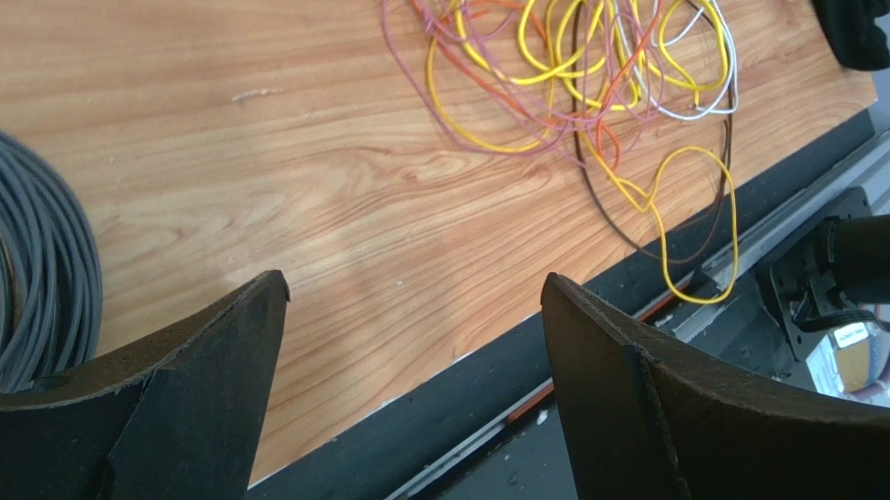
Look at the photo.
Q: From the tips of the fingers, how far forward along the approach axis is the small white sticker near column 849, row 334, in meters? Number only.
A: 0.114
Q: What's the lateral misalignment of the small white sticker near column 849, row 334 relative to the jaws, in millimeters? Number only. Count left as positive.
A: -328
